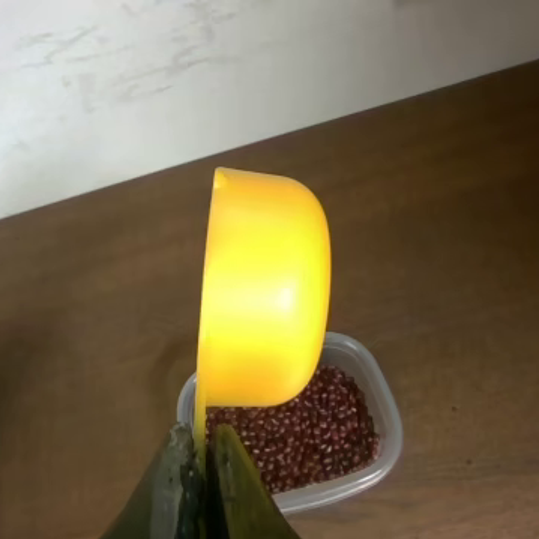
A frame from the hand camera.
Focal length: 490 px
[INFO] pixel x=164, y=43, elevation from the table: 16 centimeters
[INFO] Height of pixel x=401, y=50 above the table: 7 centimeters
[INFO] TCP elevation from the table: 35 centimeters
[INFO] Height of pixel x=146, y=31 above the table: 18 centimeters
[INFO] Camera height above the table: 45 centimeters
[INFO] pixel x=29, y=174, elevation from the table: 6 centimeters
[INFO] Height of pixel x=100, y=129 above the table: 9 centimeters
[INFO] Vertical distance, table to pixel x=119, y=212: 0 centimeters
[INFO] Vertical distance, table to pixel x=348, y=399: 4 centimeters
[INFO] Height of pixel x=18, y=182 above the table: 5 centimeters
